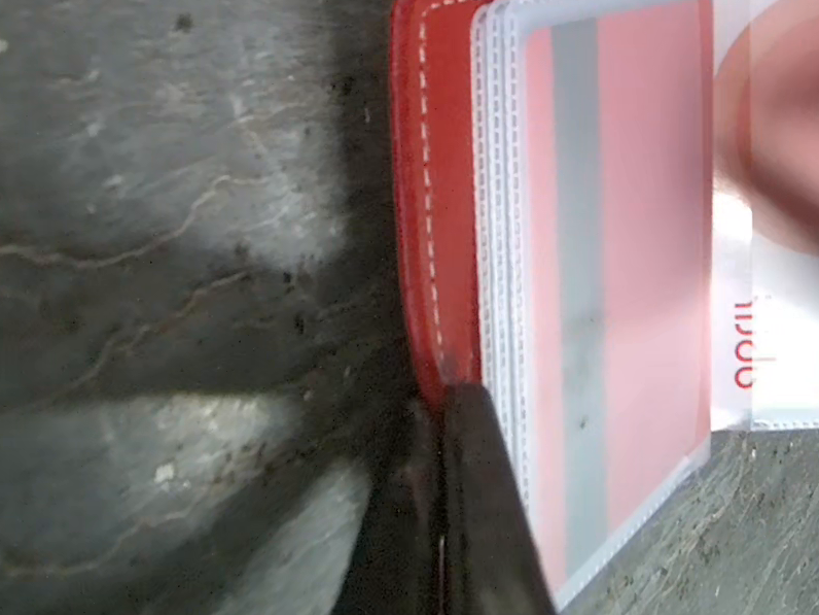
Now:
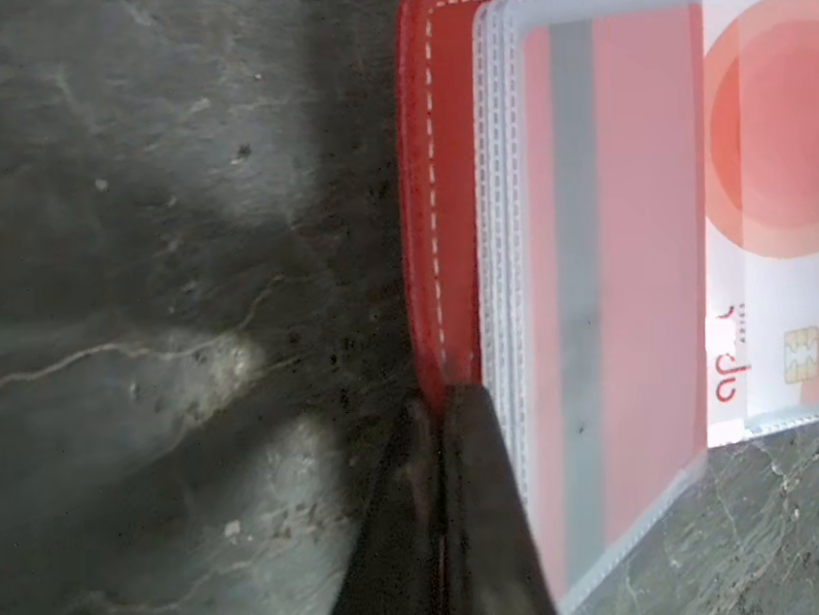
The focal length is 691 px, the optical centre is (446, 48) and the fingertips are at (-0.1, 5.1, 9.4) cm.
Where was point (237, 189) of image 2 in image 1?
[173, 67]
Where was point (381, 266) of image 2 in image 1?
[344, 173]
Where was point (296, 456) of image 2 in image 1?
[243, 389]
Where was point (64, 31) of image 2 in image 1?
out of view
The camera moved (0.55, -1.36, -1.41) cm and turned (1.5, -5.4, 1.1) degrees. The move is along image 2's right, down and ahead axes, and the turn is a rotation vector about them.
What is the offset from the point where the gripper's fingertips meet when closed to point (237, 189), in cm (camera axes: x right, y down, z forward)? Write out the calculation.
In image 1: (173, 67)
Lens distortion: small, but non-square pixels can throw off triangulation
Depth ≈ 9.6 cm
Right of the camera ≈ -2.9 cm
Down from the camera ≈ 1.8 cm
Offset = (right, down, depth) − fingertips = (-2.9, 1.8, 9.6) − (-0.1, 5.1, 9.4) = (-2.8, -3.3, 0.2) cm
If I closed now, would that point be between the fingertips? no
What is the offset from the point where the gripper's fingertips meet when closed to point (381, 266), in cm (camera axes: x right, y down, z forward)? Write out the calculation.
In image 1: (344, 173)
Lens distortion: small, but non-square pixels can throw off triangulation
Depth ≈ 11.0 cm
Right of the camera ≈ -1.0 cm
Down from the camera ≈ 3.2 cm
Offset = (right, down, depth) − fingertips = (-1.0, 3.2, 11.0) − (-0.1, 5.1, 9.4) = (-0.9, -1.9, 1.6) cm
If I closed now, would that point be between the fingertips? no
